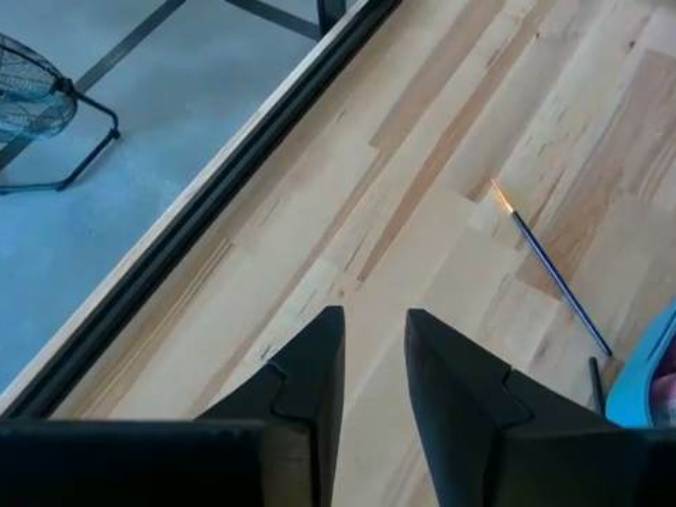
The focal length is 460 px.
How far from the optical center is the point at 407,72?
17.70 inches

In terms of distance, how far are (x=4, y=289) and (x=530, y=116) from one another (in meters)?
1.512

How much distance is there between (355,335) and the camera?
1.127 ft

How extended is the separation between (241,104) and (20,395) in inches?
55.20

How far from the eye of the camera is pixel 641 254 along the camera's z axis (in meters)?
0.355

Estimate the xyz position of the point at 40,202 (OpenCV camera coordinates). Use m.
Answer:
(-0.969, -0.167, 1.465)

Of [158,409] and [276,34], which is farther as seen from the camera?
[276,34]

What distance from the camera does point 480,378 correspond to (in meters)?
0.070

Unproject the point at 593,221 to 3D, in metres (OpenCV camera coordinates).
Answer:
(0.208, -0.026, 0.370)

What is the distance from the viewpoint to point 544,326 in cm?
33.7

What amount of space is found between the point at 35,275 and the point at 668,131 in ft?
5.064

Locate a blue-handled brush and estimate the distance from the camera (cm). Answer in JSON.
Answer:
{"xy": [548, 264], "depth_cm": 35.4}

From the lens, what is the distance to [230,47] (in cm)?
170.2

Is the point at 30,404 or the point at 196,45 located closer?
the point at 30,404

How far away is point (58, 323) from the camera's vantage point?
1.287m

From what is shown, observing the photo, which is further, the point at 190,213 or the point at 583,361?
the point at 190,213

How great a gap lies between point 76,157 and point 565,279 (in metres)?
1.625

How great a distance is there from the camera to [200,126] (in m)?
1.553
